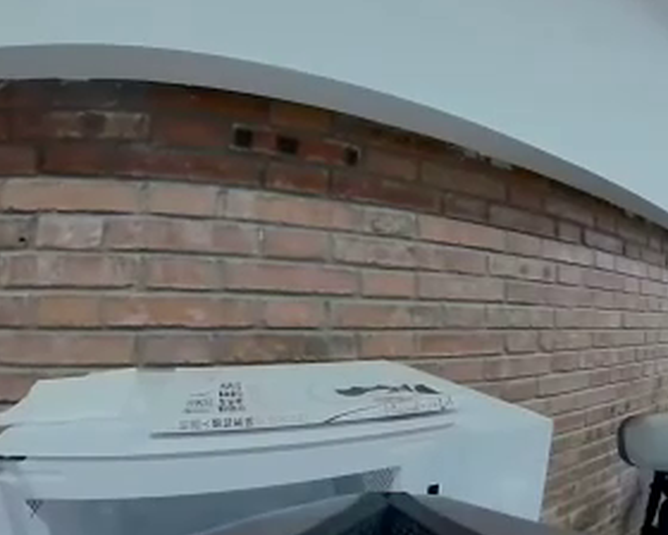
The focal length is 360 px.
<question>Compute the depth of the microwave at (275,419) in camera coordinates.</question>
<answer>9.6 in</answer>
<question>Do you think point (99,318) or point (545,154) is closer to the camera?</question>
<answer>point (99,318)</answer>
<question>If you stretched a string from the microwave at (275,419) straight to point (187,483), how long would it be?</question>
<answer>2.9 in</answer>
